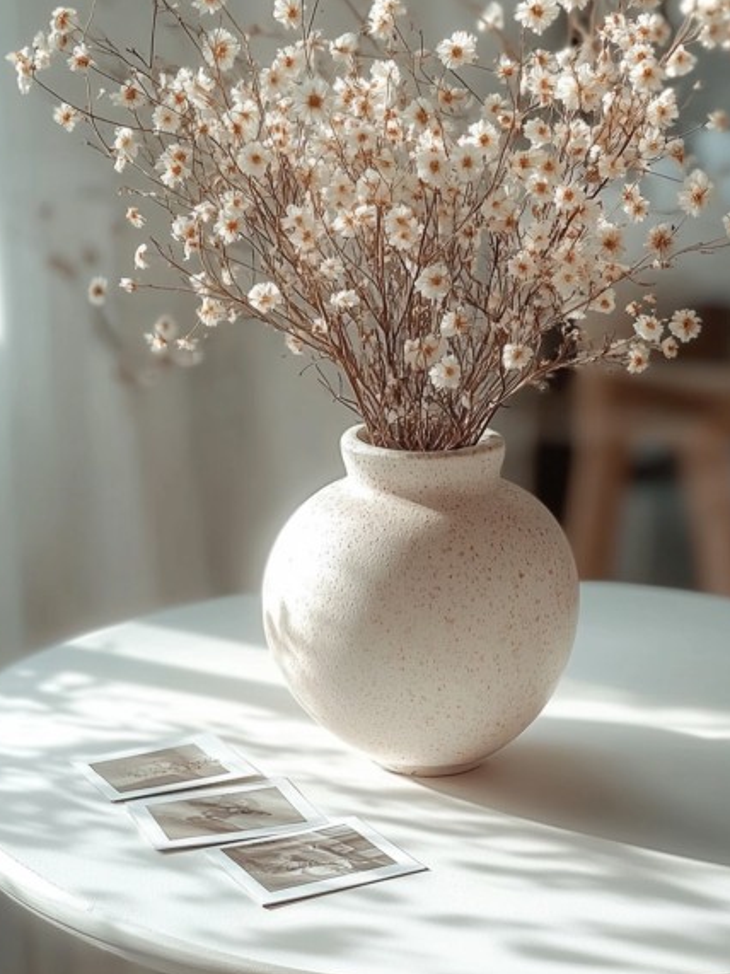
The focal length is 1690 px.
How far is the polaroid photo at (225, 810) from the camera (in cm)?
114.8
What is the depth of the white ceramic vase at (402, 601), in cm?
117.7
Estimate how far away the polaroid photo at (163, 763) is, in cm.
122.8
